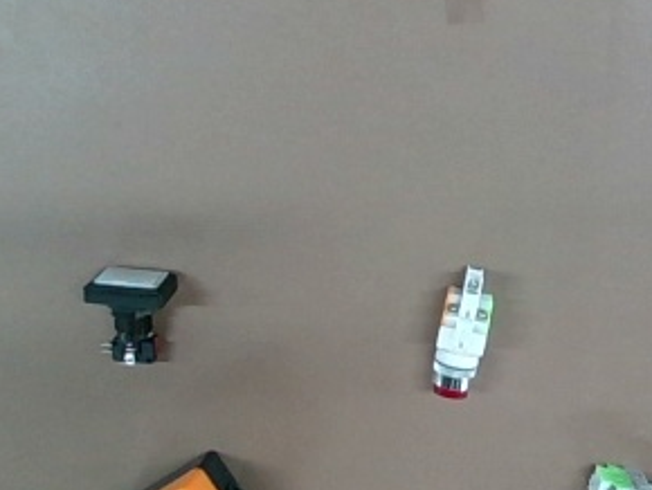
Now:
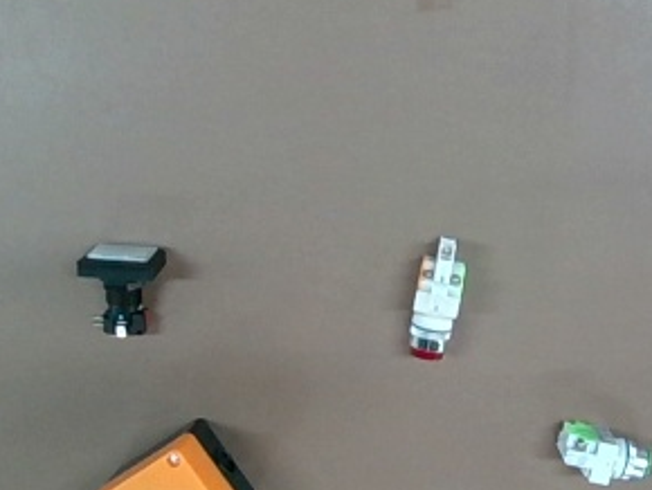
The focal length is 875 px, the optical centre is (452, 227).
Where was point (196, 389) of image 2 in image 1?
[208, 420]
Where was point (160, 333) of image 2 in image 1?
[171, 361]
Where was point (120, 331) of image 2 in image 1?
[129, 359]
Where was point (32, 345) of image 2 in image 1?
[39, 369]
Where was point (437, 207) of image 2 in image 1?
[464, 235]
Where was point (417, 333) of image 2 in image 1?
[440, 370]
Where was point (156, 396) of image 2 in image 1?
[166, 426]
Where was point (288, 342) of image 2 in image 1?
[304, 374]
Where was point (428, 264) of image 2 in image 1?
[453, 296]
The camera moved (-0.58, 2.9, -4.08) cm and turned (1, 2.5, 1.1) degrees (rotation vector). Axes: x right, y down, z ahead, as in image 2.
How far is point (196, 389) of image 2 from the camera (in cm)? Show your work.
Match in image 1: (208, 420)
Lens distortion: small
Without the rotation = (208, 420) rotated by (-1, -2.5, -1.1) degrees = (169, 444)
Shift in y = 444 - 389 = 55 px
Pixels from centre = 444 - 227 = 217 px
Depth = (focal length * move down - pixels from centre * move ahead) / shift = (875 * 2.9 - 217 * (-4.08)) / 55 = (2537.5 - (-885.36)) / 55 = 3422.86 / 55 = 62.2 cm
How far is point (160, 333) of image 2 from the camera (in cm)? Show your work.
Match in image 1: (171, 361)
Lens distortion: small
Without the rotation = (171, 361) rotated by (-1, -2.5, -1.1) degrees = (130, 385)
Shift in y = 385 - 333 = 52 px
Pixels from centre = 385 - 227 = 158 px
Depth = (focal length * move down - pixels from centre * move ahead) / shift = (875 * 2.9 - 158 * (-4.08)) / 52 = (2537.5 - (-644.64)) / 52 = 3182.14 / 52 = 61.2 cm
